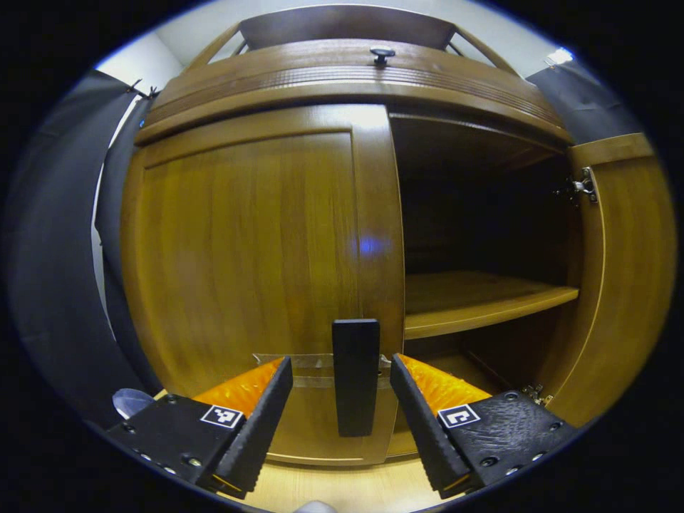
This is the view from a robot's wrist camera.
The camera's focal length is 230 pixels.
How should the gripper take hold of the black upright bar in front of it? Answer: Close the jaws on its left and right sides
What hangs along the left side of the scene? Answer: Dark fabric
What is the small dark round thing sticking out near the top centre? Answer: A knob
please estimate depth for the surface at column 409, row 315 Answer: about 18 cm
